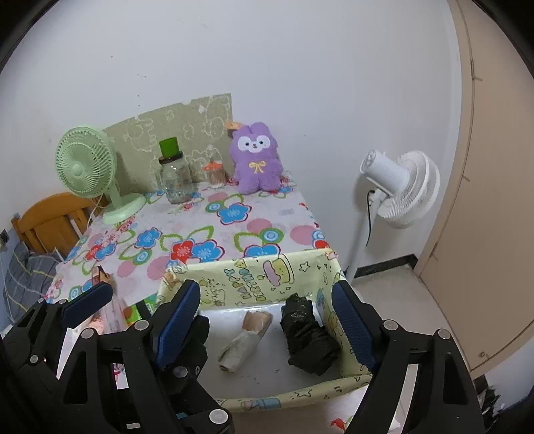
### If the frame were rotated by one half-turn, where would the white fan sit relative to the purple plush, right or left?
Left.

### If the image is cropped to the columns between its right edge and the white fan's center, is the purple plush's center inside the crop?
No.

